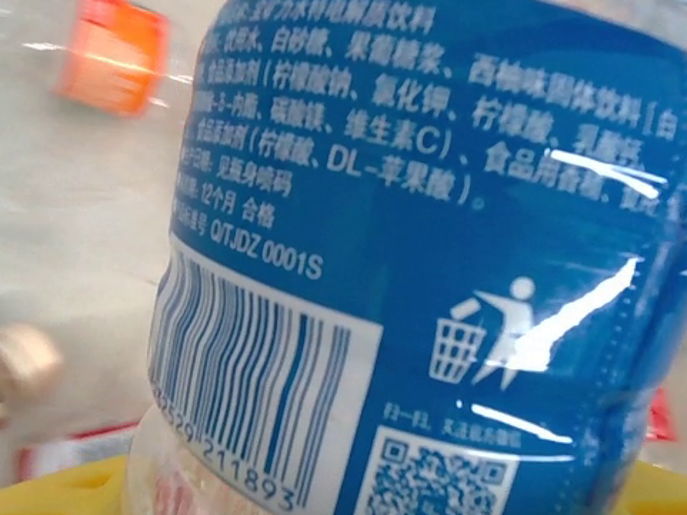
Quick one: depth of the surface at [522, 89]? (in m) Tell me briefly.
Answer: I'd say 0.053 m.
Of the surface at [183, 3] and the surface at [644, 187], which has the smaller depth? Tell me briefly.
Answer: the surface at [644, 187]
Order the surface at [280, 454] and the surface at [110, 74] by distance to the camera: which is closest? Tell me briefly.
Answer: The surface at [280, 454], by the look of it.
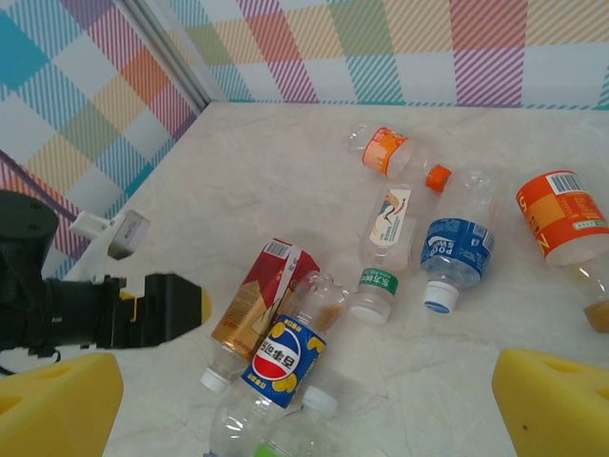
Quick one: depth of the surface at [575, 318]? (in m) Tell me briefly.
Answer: I'd say 0.341 m.
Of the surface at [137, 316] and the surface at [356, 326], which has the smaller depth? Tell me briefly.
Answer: the surface at [137, 316]
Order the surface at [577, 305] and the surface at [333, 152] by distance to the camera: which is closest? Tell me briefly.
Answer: The surface at [577, 305], by the look of it.
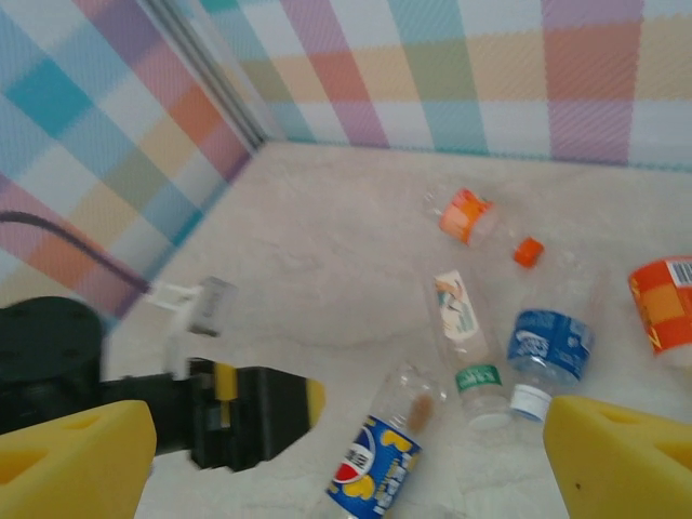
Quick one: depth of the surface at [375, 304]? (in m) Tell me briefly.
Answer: I'd say 0.532 m.
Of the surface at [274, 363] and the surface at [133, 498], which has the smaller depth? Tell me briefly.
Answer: the surface at [133, 498]
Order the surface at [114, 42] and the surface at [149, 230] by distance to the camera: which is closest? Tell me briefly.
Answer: The surface at [114, 42], by the look of it.
